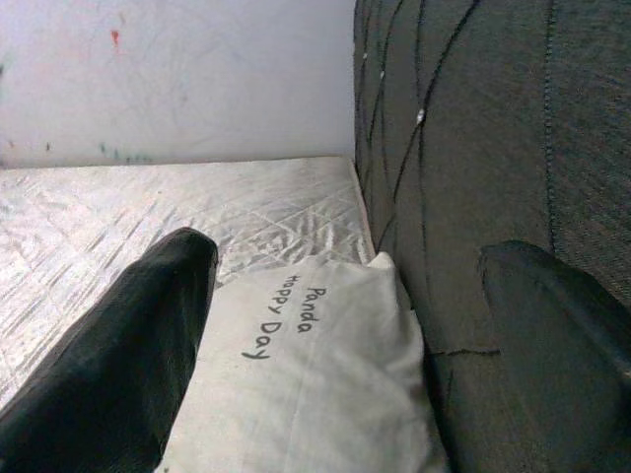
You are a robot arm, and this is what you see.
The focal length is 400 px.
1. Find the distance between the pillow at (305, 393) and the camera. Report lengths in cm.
35.5 cm
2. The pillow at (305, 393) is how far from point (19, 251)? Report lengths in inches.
33.7 in
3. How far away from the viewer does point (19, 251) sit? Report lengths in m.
0.896 m
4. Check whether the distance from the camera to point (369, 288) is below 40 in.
yes
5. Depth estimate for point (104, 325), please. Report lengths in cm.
6.1 cm
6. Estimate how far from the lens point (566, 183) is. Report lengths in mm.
184 mm
